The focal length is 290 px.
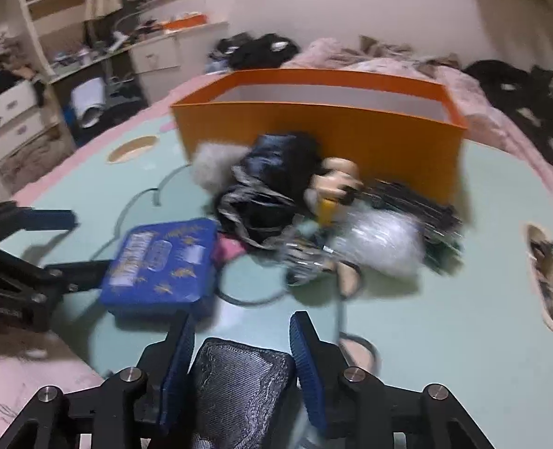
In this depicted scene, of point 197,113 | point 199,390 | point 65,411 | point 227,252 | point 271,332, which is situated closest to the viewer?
point 65,411

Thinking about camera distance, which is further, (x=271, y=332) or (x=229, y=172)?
(x=229, y=172)

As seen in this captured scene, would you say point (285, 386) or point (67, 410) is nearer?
point (67, 410)

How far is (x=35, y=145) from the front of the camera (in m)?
1.310

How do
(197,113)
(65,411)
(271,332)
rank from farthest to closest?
(197,113), (271,332), (65,411)

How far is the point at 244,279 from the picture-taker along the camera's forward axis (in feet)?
0.553

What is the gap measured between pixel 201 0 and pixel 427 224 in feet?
5.904

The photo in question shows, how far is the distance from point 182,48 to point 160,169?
1.292 metres

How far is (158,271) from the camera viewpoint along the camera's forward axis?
0.145m

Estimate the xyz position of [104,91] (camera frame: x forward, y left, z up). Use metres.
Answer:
(1.441, 1.056, 0.878)

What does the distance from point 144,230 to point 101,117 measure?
1.788 metres

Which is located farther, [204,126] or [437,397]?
[204,126]

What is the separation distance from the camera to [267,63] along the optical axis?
122.5cm

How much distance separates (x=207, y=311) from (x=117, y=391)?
83mm

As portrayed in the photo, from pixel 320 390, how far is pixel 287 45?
1.457 m

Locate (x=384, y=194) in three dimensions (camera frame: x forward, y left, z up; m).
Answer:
(0.179, -0.071, 0.020)

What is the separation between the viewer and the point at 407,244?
140 mm

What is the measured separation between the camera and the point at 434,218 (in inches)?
6.17

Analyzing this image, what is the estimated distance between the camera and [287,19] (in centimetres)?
118.4

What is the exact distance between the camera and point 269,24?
4.047 ft

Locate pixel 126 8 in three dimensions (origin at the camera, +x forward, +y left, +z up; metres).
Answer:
(1.386, 0.971, 1.568)

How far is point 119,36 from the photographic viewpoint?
1418 millimetres

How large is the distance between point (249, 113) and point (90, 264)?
0.522ft
